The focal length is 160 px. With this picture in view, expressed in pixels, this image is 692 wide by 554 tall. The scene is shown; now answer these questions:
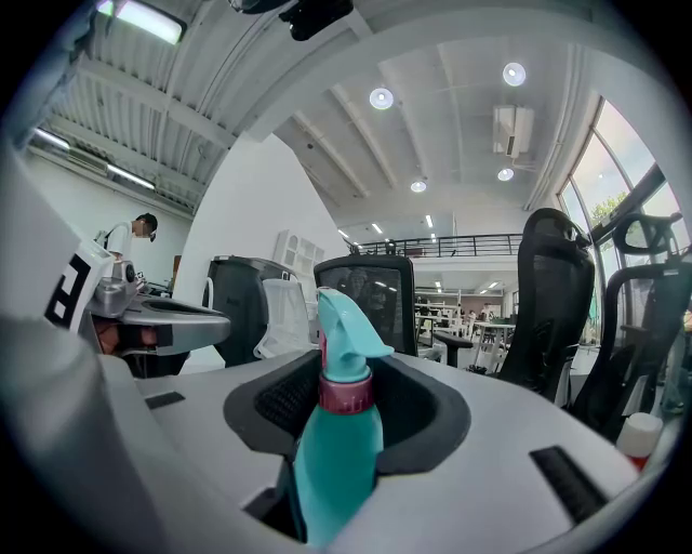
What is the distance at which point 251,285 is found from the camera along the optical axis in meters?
1.05

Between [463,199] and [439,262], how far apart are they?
2.30 m

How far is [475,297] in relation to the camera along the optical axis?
436.6 cm

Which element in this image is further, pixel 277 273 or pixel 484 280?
pixel 484 280

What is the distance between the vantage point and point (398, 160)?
184.81 inches

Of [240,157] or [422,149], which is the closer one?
[240,157]

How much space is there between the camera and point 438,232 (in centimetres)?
513.7

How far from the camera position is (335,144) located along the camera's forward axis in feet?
14.78

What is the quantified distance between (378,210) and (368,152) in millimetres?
2182

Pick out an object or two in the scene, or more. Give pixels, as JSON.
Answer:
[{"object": "spray bottle", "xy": [336, 432]}]

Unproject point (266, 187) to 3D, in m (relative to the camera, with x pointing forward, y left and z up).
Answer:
(2.294, 1.300, 1.361)

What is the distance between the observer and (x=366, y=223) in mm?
6477

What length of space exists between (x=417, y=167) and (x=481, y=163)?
203.1cm

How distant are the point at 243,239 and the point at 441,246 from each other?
5.28m

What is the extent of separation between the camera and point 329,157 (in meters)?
4.90

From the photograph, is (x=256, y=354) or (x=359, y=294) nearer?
(x=359, y=294)

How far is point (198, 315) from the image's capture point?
0.11 meters

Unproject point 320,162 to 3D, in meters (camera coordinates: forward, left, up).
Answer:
(5.088, 0.950, 3.866)
